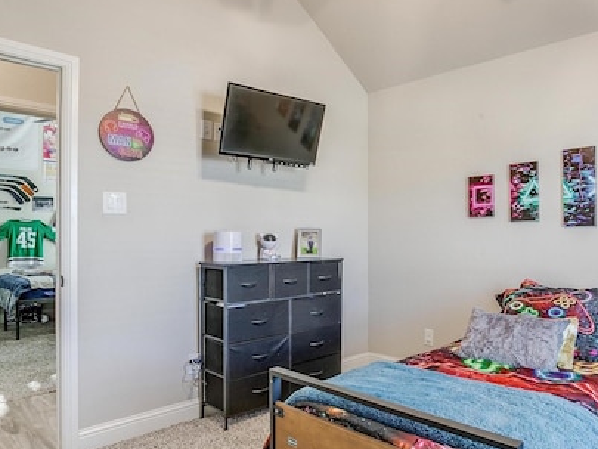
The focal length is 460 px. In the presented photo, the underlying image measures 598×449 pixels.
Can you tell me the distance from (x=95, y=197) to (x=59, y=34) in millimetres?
866

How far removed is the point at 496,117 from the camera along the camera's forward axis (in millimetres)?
3249

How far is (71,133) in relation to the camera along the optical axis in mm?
2702

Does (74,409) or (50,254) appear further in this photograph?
(50,254)

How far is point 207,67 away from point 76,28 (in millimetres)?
767

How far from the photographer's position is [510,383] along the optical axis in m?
1.86

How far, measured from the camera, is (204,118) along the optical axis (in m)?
3.23

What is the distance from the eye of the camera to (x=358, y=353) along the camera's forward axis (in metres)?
4.08

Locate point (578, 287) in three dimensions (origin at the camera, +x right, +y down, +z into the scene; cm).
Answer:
(183, 41, 276)

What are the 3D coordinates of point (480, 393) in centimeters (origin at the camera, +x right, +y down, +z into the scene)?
(70, 65, 165)

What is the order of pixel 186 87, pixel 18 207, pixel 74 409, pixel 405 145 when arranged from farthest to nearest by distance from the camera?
pixel 18 207 > pixel 405 145 > pixel 186 87 > pixel 74 409

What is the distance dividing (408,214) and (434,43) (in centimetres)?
135

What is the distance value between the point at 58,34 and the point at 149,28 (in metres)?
0.51

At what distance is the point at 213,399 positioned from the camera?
299cm

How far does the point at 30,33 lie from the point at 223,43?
1124 millimetres

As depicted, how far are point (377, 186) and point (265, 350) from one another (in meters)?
1.84

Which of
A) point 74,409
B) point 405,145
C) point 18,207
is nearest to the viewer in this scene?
point 74,409

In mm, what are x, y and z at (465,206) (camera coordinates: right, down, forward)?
(1299, -142, 3417)

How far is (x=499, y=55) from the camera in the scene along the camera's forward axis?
3221mm

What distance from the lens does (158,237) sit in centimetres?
301

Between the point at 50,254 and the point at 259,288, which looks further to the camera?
the point at 50,254

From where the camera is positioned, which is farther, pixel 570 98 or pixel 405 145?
pixel 405 145

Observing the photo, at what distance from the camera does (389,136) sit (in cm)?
402
